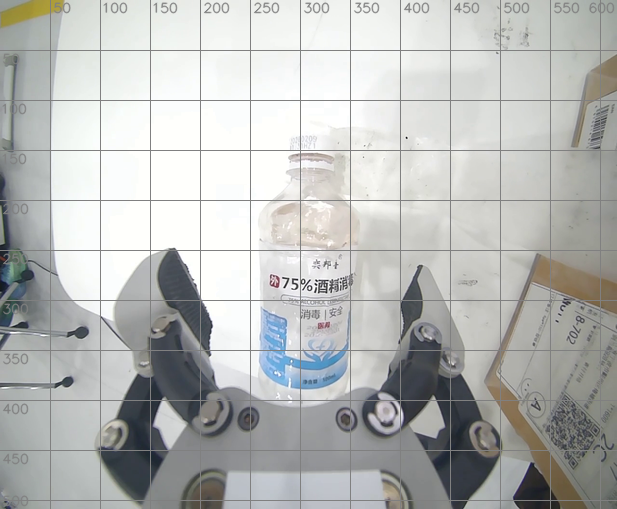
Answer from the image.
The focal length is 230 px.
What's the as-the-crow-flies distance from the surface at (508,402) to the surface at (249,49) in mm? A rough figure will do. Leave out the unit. 311
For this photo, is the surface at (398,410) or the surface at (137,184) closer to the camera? surface at (398,410)
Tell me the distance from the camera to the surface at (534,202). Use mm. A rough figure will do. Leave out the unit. 144
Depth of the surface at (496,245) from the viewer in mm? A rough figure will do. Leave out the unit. 155
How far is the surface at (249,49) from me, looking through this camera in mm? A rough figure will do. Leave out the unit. 166
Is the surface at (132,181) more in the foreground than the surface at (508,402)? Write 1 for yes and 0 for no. 0
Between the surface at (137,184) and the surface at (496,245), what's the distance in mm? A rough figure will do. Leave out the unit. 306
